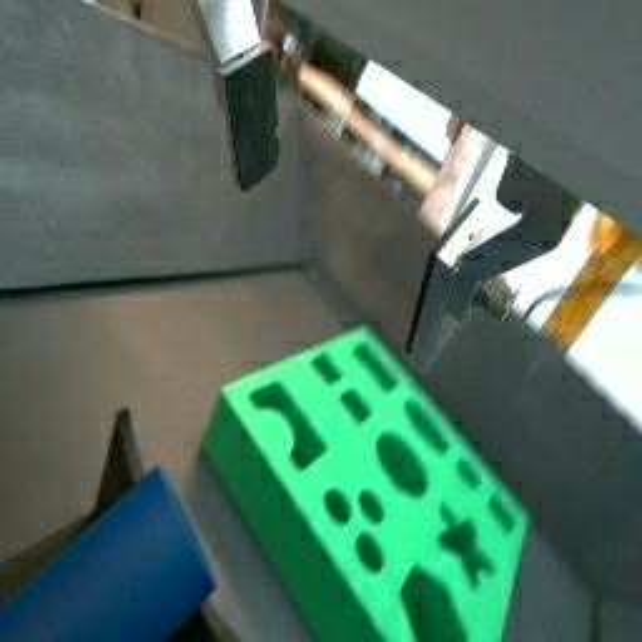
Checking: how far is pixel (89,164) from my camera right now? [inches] about 14.4 in
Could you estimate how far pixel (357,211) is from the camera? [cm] about 60.9 cm
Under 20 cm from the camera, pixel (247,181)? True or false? true
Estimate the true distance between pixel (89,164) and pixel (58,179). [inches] about 1.2 in
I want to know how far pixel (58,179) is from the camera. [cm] about 34.4 cm
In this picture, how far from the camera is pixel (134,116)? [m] about 0.409 m
